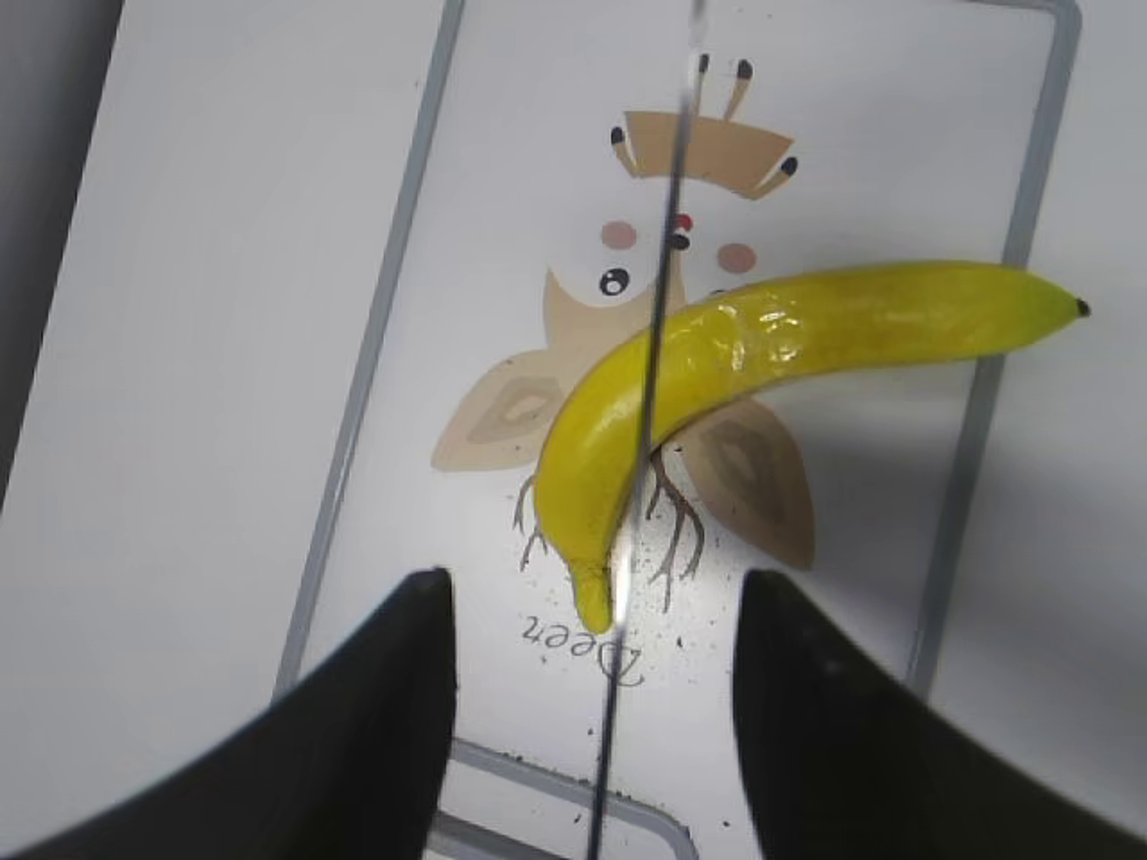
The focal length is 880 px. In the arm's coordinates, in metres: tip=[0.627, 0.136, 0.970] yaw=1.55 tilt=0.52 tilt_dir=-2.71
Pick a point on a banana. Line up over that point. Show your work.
Banana: pixel (929, 312)
Going straight down, the gripper lands at: (719, 555)
Gap right in the image ≈ 0.065 m
Gap up in the image ≈ 0.075 m
Image right, in the arm's axes = (cos(yaw), sin(yaw)) = (cos(1.55), sin(1.55)) = (0.021, 1.000)
Image up, in the arm's axes = (-sin(yaw), cos(yaw)) = (-1.000, 0.021)
Move = gap right × image right + gap up × image up = 0.065 × (0.021, 1.000) + 0.075 × (-1.000, 0.021) = (-0.074, 0.067) m
Goal = tip + move = (0.627, 0.136) + (-0.074, 0.067) = (0.553, 0.203) m
Length of the move = √((-0.074)² + 0.067²) = 0.100 m
Lined up before the move (within 0.02 m)? 0.100 ≥ 0.02, so no
